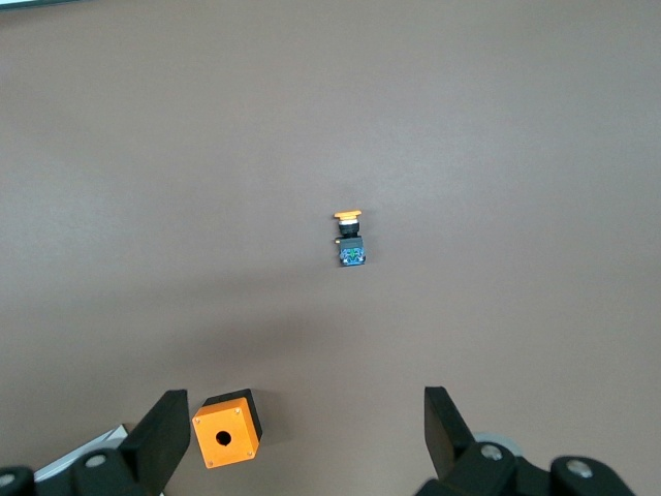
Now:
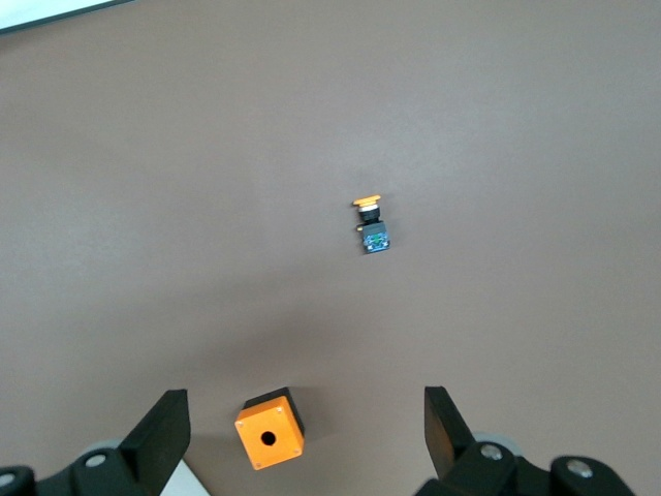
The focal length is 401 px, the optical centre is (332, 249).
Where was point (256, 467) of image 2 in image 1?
[208, 466]
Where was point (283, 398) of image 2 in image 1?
[243, 399]
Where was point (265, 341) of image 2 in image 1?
[233, 341]
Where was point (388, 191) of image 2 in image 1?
[370, 208]
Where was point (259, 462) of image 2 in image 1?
[212, 461]
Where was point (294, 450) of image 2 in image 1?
[248, 452]
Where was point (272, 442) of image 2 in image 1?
[226, 442]
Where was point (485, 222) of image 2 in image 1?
[461, 249]
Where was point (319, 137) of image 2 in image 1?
[308, 147]
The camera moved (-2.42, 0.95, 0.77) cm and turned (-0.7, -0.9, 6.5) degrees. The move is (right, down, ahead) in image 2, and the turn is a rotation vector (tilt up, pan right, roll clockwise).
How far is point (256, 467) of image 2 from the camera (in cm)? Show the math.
Same point in image 1: (208, 466)
Lens distortion: small
With the camera's turn undone = (208, 466) rotated by (0.7, 0.9, -6.5) degrees = (240, 471)
Shift in x = 240 − 256 = -16 px
Pixels from centre = 240 − 332 = -92 px
Depth = (focal length × move right − pixels from centre × move ahead) / shift = (401 × (-2.42) − (-92) × 0.77) / (-16) = (-970.42 − (-70.84)) / (-16) = -899.58 / (-16) = 56.2 cm
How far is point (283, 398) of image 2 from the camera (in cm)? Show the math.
Same point in image 1: (243, 399)
Lens distortion: small
With the camera's turn undone = (243, 399) rotated by (0.7, 0.9, -6.5) degrees = (267, 402)
Shift in x = 267 − 283 = -16 px
Pixels from centre = 267 − 332 = -65 px
Depth = (focal length × move right − pixels from centre × move ahead) / shift = (401 × (-2.42) − (-65) × 0.77) / (-16) = (-970.42 − (-50.05)) / (-16) = -920.37 / (-16) = 57.5 cm
